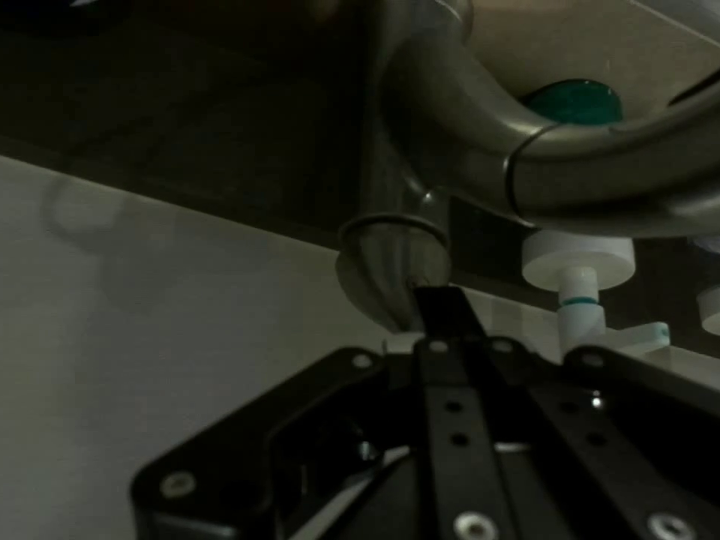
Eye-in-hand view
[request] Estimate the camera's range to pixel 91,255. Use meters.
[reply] 0.304 meters
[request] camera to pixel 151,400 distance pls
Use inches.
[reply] 11.7 inches
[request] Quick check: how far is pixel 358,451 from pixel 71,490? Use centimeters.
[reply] 22.0 centimeters
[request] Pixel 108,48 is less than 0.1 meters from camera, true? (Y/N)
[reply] N
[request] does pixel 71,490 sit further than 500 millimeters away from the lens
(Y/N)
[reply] N
